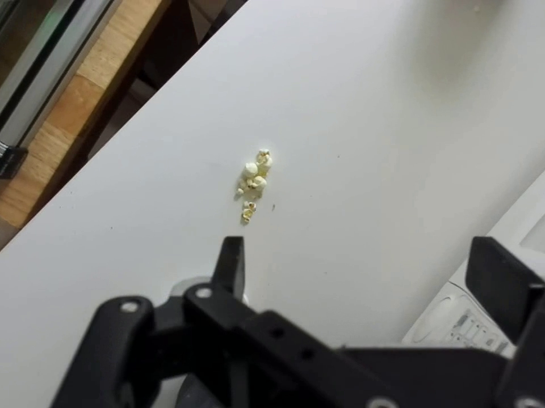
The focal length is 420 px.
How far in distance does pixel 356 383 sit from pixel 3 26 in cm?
52.8

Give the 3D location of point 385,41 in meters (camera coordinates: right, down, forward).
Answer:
(0.134, -0.195, 0.497)

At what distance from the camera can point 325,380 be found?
0.075 metres

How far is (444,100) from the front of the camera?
50.8 centimetres

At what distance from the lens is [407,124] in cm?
50.5

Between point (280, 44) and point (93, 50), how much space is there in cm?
20.8

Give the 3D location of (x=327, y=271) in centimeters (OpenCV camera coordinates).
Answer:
(6.7, 8.1, 50.3)

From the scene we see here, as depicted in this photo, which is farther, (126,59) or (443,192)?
(443,192)

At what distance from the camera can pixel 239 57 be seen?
47.9cm

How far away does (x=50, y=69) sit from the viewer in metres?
0.440

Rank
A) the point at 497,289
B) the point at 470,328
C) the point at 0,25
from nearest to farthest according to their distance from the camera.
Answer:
the point at 497,289, the point at 470,328, the point at 0,25

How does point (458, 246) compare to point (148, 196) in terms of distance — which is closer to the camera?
point (148, 196)

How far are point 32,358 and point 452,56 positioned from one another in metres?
0.607

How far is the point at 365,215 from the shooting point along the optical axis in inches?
19.87

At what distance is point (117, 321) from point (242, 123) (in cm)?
40.1

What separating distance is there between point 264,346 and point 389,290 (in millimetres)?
456

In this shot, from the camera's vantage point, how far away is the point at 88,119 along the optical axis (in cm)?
46.9

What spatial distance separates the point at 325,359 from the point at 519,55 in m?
0.567

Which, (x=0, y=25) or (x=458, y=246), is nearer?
(x=0, y=25)

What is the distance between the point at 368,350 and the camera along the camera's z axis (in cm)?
9.3

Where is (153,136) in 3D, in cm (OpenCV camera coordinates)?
(-13.5, -7.6, 47.3)

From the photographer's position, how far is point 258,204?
0.490m

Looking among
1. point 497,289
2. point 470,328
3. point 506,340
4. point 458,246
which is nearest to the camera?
point 497,289
